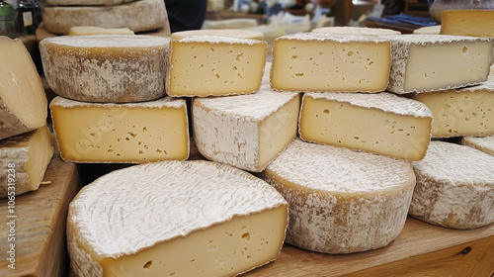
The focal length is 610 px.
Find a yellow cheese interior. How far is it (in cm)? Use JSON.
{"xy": [364, 129], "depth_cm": 91.8}
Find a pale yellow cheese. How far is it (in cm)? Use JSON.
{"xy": [121, 131], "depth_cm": 86.9}
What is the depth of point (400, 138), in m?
0.896
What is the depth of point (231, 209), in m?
0.758
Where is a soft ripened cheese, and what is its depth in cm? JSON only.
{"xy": [342, 197], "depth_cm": 79.0}
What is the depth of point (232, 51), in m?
0.895
